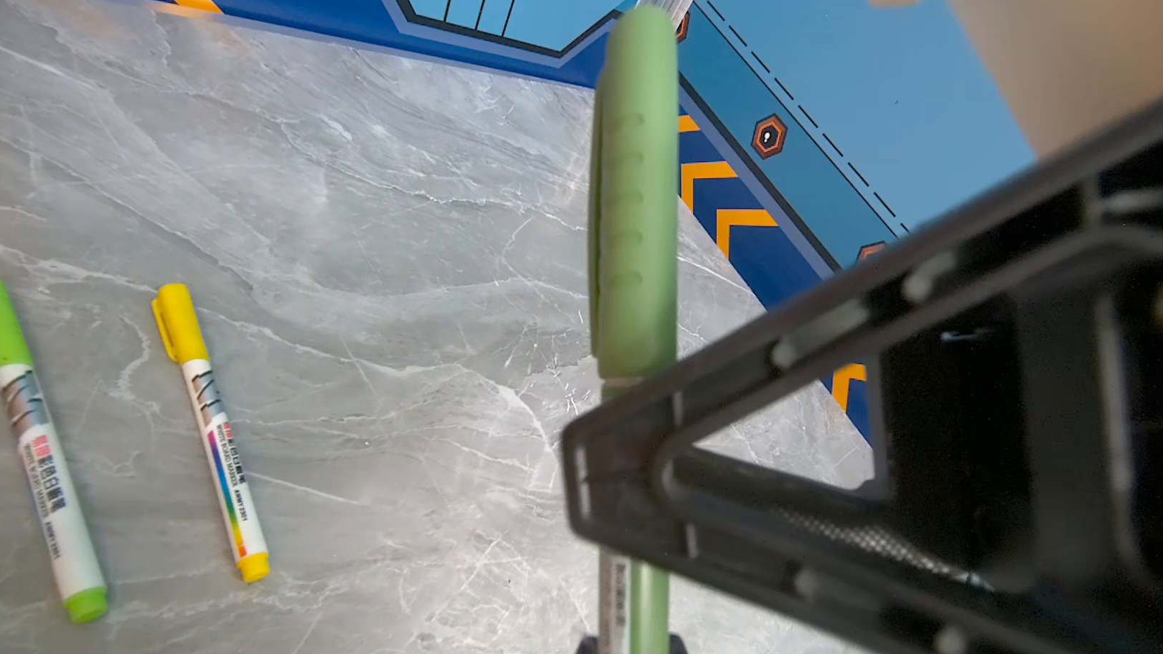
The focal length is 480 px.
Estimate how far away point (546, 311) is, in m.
0.38
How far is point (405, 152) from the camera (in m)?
0.38
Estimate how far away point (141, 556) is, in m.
0.18
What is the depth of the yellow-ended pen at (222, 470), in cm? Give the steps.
True size ≈ 14.1 cm
Edge pixels: (166, 285), (256, 580)
Apparent size = √((256 - 166)² + (580 - 285)²) = 308 px
Distance = focal length · true size / apparent size = 480 · 14.1 / 308 = 22.0 cm
